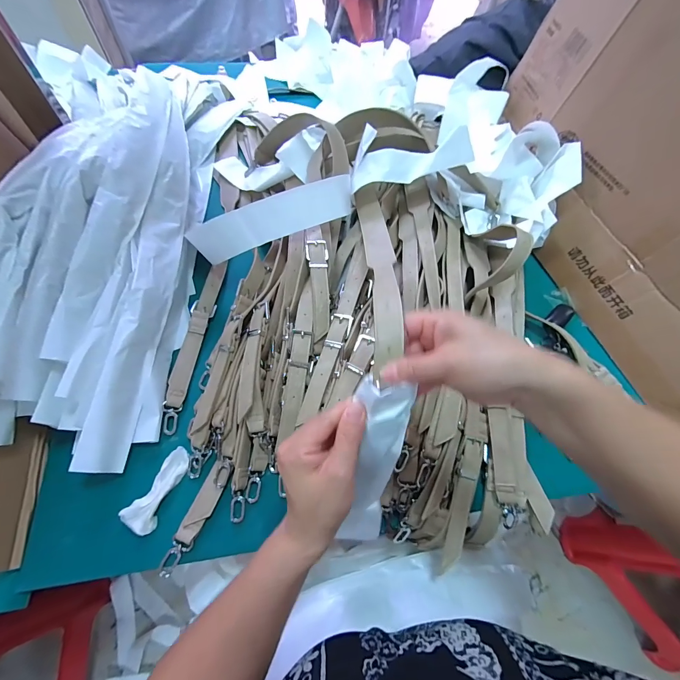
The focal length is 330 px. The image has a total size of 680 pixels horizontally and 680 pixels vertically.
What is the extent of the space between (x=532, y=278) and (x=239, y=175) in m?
0.627

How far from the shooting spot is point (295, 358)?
17.16 inches

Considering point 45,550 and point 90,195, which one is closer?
point 45,550

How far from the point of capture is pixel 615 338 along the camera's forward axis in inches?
21.03

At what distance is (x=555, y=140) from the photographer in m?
0.579

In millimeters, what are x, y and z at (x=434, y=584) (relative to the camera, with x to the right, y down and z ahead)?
(117, 303, 403)

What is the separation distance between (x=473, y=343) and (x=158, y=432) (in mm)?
415

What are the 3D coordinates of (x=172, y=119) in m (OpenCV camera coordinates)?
(-0.306, -0.403, 0.594)

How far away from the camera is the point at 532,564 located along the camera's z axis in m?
1.087

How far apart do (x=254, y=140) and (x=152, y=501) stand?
0.734 m

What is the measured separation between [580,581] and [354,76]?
163.0cm

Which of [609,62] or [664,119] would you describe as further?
[609,62]

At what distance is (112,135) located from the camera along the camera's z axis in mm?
495

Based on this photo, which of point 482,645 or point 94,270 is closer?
point 482,645

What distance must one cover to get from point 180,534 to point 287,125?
0.678 metres

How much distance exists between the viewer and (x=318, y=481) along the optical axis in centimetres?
24.5

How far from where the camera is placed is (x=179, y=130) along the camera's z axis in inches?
23.42

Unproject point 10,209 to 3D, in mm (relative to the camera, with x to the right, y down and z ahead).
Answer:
(-391, -155, 386)

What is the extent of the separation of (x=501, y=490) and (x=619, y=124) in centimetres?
58.0

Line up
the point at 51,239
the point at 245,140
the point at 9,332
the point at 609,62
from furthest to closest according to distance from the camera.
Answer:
the point at 245,140
the point at 609,62
the point at 51,239
the point at 9,332

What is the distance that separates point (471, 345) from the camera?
0.235 meters

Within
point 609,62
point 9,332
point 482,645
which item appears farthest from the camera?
point 609,62

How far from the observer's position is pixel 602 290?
1.786ft
